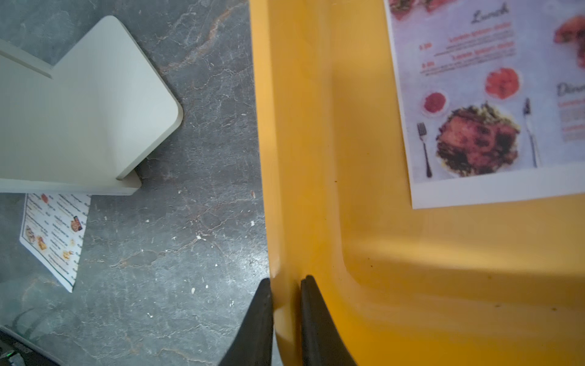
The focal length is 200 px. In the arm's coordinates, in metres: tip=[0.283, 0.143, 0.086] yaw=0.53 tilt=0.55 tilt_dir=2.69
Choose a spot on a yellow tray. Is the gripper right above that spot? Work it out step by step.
Yellow tray: pixel (455, 285)
Spot straight below the gripper: (289, 294)
Error right in the image ~ 0.091 m
Error up in the image ~ -0.014 m (measured in the arm's xy plane; from this camera angle, the point appears above the landing spot)
Image right, in the arm's axes = (cos(yaw), sin(yaw)) = (cos(0.53), sin(0.53)) = (0.863, 0.506)
Image up, in the arm's axes = (-sin(yaw), cos(yaw)) = (-0.506, 0.863)
Move = error right * image right + error up * image up = 0.091 * (0.863, 0.506) + (-0.014) * (-0.506, 0.863) = (0.086, 0.034) m
New position = tip + move = (0.283, 0.143) + (0.086, 0.034) = (0.369, 0.177) m
Length of the move = sqrt(0.086**2 + 0.034**2) = 0.092 m
Lined up (within 0.02 m)? 0.092 >= 0.02, so no
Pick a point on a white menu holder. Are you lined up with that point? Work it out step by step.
White menu holder: pixel (88, 113)
Spot straight below the gripper: (289, 294)
Error right in the image ~ -0.254 m
Error up in the image ~ 0.112 m
Image right, in the arm's axes = (cos(yaw), sin(yaw)) = (cos(0.53), sin(0.53)) = (0.863, 0.506)
Image up, in the arm's axes = (-sin(yaw), cos(yaw)) = (-0.506, 0.863)
Move = error right * image right + error up * image up = -0.254 * (0.863, 0.506) + 0.112 * (-0.506, 0.863) = (-0.276, -0.032) m
New position = tip + move = (0.283, 0.143) + (-0.276, -0.032) = (0.007, 0.111) m
Length of the move = sqrt((-0.276)**2 + (-0.032)**2) = 0.278 m
Lined up (within 0.02 m)? 0.278 >= 0.02, so no
